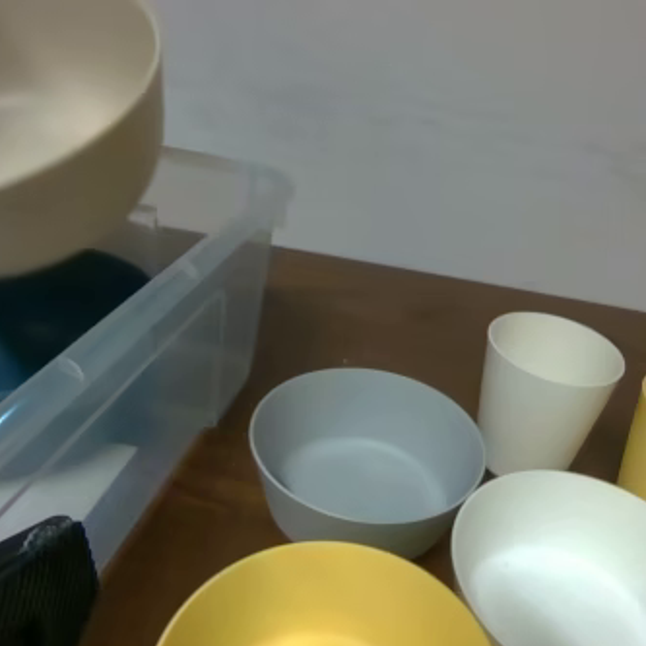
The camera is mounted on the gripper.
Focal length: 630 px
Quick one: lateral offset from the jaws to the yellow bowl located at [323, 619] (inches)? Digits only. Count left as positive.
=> +1.0
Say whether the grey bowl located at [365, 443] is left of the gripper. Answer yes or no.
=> yes
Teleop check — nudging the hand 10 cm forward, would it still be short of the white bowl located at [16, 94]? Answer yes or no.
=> yes
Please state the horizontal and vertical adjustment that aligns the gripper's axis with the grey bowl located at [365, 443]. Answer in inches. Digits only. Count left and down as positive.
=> (+0.5, +5.5)
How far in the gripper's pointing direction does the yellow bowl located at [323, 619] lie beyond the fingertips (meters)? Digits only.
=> 0.119
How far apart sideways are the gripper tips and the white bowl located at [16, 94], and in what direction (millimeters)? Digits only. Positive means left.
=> +190
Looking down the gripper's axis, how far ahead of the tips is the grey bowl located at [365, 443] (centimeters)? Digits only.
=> 25.0
